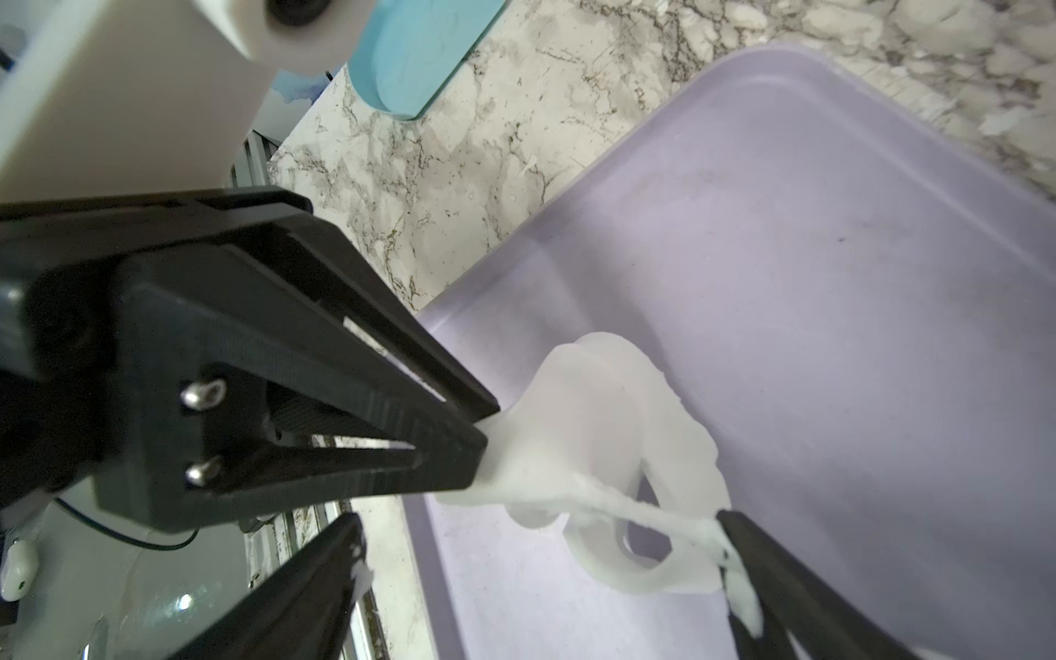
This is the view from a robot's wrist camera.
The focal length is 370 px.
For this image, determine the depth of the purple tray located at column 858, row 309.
I'd estimate 13.7 cm.

